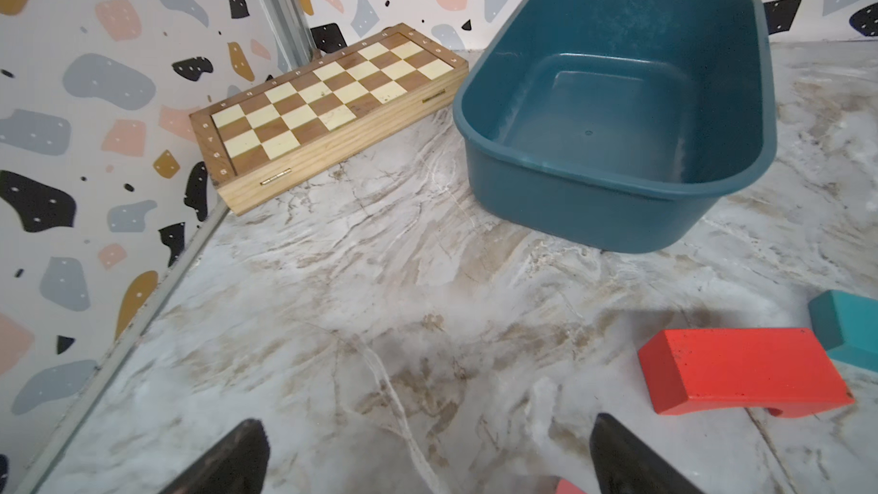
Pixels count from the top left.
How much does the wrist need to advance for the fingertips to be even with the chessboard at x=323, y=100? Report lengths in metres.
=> 0.249 m
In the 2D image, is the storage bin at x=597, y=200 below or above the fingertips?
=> above
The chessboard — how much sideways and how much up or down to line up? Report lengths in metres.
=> 0.095 m to the left, then 0.065 m up
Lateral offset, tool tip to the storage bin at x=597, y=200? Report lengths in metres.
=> 0.089 m to the right
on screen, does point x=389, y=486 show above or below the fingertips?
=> below
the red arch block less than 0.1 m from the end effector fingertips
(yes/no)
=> no
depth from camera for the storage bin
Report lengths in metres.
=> 0.171 m
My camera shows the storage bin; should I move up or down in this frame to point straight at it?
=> up
